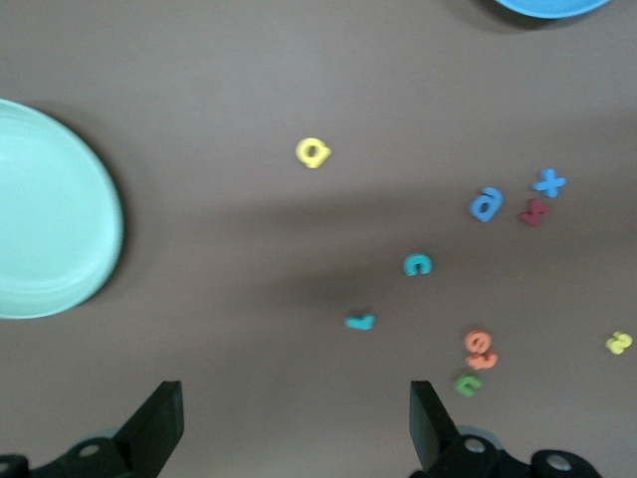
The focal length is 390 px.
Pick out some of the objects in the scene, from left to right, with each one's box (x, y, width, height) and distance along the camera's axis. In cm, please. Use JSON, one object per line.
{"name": "blue plate", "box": [0, 100, 123, 219], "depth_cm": 36.4}
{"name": "blue letter", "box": [470, 186, 33, 36], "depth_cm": 39.4}
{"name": "blue plus sign", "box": [532, 168, 34, 30], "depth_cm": 39.1}

